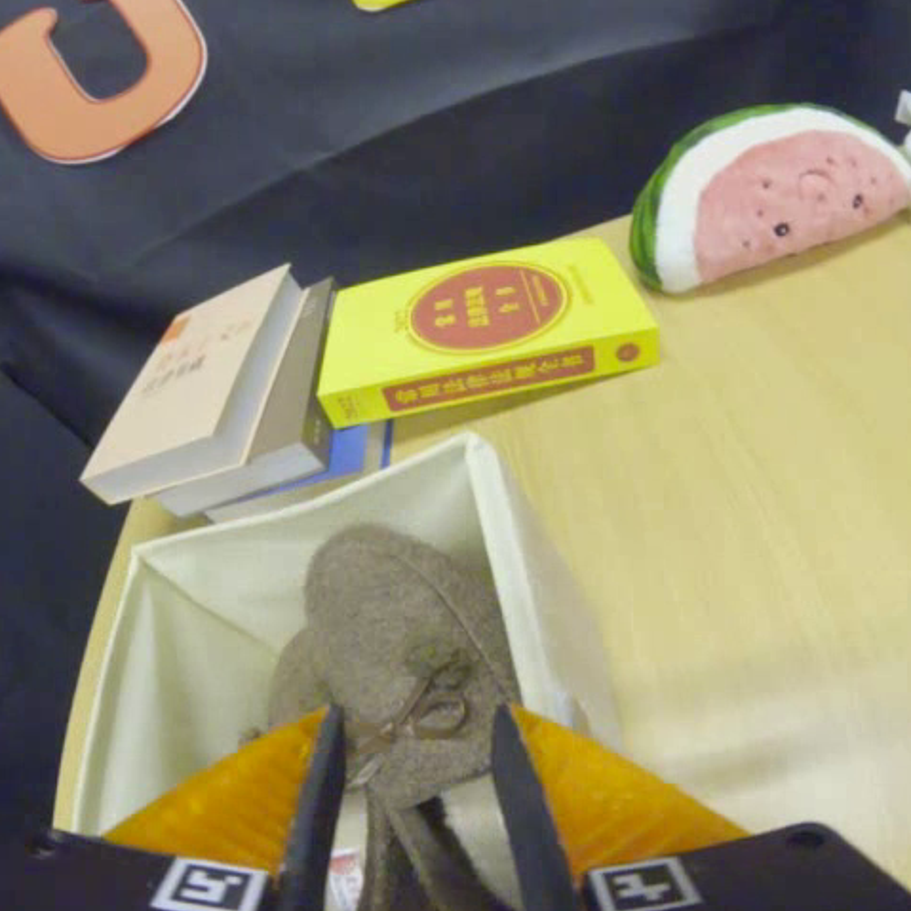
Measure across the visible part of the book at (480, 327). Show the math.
True size ≈ 27.1 cm
Opposite edges: (322, 359), (641, 295)
Size in the image = √((641 - 322)² + (359 - 295)²) = 325 px
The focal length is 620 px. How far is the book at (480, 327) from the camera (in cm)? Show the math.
Distance from the camera = focal length × true size / size in the image = 620 × 27.1 / 325 = 51.7 cm
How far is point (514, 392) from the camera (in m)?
0.479
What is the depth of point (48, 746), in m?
0.693
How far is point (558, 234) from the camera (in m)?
0.770
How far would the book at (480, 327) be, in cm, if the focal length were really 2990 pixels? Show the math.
Distance from the camera = focal length × true size / size in the image = 2990 × 27.1 / 325 = 249.3 cm
